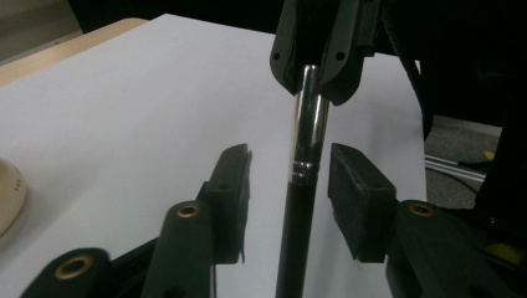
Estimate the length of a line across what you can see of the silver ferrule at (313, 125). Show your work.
Real span ≈ 1.2 cm
Edge pixels: (293, 123), (325, 127)
Span in the image = √((325 - 293)² + (127 - 123)²) = 32 px
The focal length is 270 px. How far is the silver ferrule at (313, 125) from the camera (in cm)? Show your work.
Distance from the camera = focal length × real span / span in the image = 270 × 1.2 / 32 = 10.1 cm
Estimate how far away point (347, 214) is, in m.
0.086
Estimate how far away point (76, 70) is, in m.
0.373
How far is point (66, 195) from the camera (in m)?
0.222
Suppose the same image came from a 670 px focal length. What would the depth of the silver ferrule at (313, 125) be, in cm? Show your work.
Distance from the camera = focal length × real span / span in the image = 670 × 1.2 / 32 = 25.1 cm
